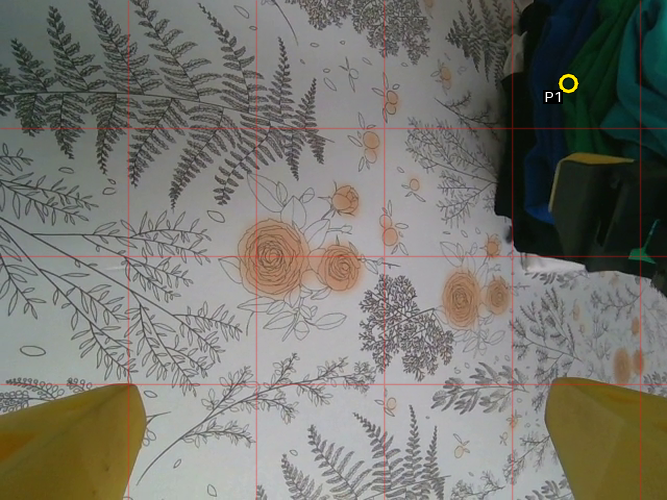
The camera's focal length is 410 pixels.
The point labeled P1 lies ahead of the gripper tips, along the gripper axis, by 23.5 centimeters.
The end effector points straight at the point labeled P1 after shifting 15.9 centimeters to the right and 5.4 centimeters up.
